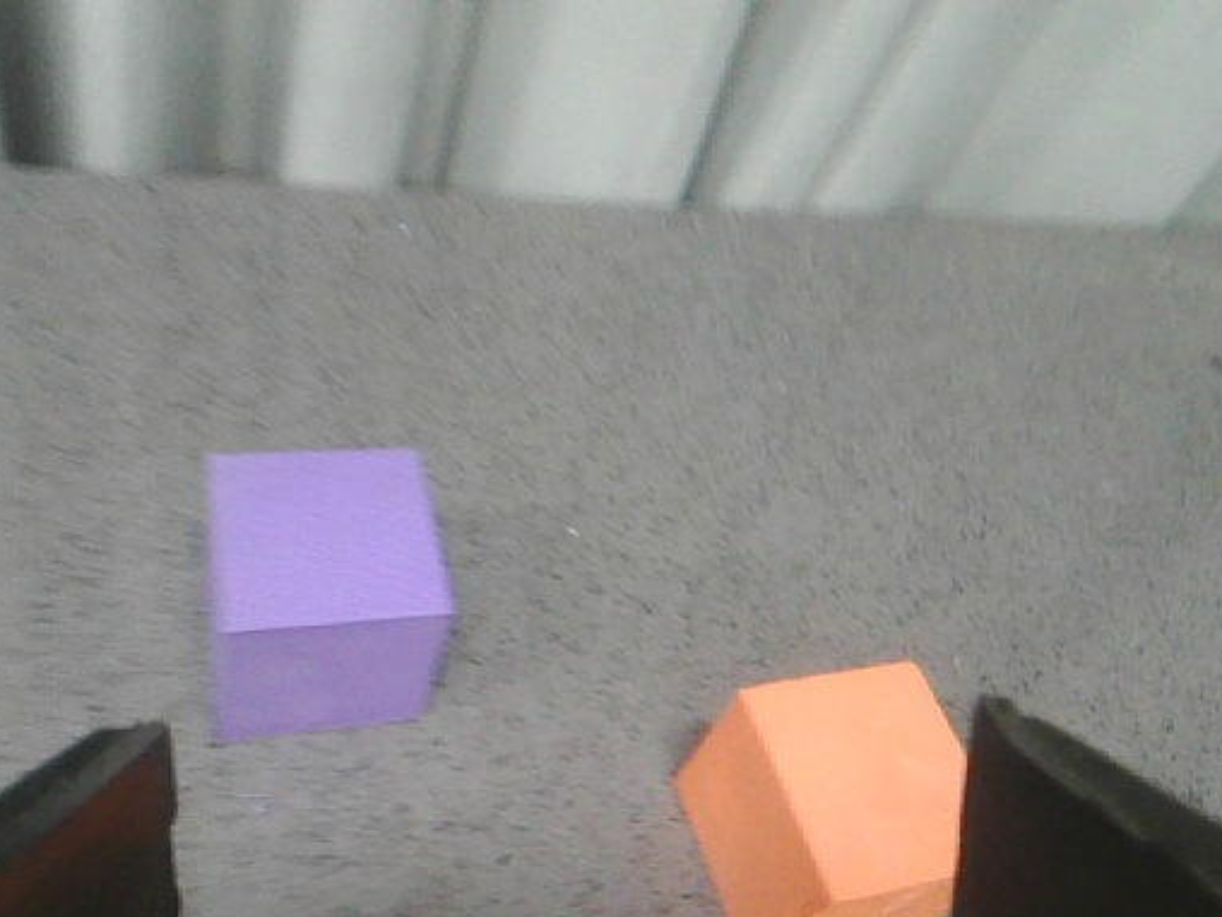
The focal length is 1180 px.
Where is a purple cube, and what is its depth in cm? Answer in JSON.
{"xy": [330, 583], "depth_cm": 32.0}
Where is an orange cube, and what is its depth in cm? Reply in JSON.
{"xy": [821, 793], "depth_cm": 31.2}
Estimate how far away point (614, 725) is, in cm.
38.2
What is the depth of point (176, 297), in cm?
45.8
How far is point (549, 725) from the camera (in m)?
0.377
